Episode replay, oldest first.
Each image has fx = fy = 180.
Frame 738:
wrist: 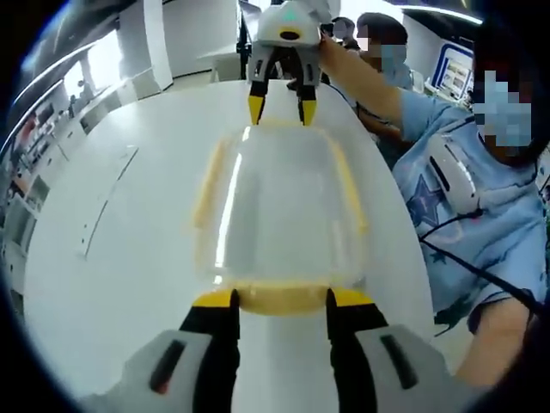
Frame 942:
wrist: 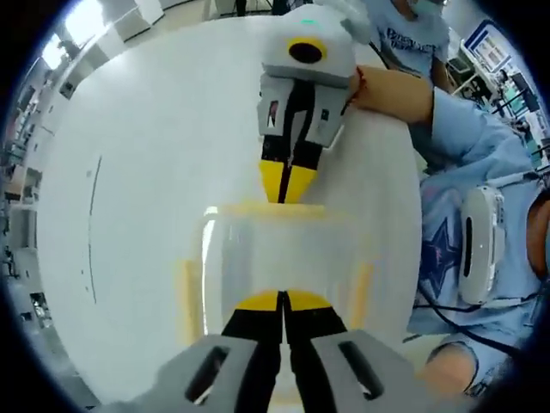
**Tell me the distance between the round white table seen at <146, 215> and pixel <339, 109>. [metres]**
I get 0.261 m.

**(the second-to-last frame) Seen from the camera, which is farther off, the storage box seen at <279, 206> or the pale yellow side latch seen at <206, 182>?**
That's the pale yellow side latch.

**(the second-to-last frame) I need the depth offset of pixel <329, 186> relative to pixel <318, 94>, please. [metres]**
Approximately -0.260 m.

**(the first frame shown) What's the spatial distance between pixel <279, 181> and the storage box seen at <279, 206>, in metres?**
Estimated: 0.055 m.

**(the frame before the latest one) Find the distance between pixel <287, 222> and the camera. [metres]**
Approximately 0.206 m.

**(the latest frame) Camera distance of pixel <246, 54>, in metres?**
It's about 0.247 m away.

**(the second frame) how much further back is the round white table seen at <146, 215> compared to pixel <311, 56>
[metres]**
0.096 m.

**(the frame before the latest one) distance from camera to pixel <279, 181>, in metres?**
Around 0.263 m.

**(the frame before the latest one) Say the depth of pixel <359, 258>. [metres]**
Estimated at 0.206 m.

